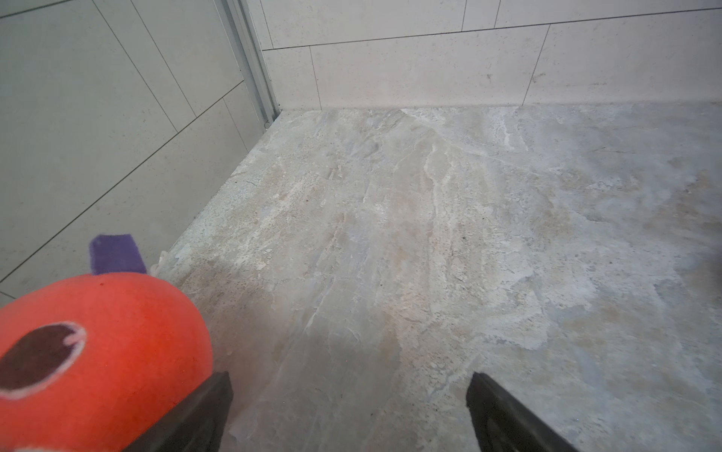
red plush toy pixel: x=97, y=351
